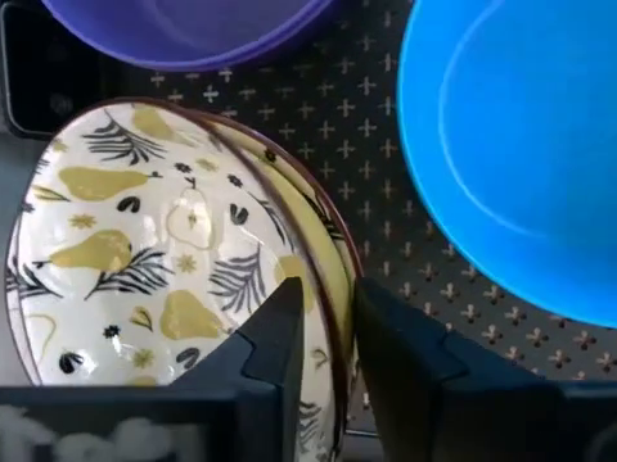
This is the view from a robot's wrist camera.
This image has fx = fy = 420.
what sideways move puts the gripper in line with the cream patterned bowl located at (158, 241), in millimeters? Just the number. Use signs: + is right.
-55
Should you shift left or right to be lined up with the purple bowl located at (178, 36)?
left
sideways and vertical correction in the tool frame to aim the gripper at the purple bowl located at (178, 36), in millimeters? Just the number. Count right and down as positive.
(-56, -69)
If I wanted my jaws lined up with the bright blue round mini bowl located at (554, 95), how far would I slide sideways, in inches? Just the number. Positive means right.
2.9
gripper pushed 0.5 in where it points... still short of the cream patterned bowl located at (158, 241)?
yes
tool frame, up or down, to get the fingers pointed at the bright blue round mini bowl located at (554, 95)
up
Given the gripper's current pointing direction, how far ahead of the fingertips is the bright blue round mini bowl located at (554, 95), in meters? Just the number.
0.046
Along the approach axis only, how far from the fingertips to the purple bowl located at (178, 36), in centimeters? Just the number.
7.8
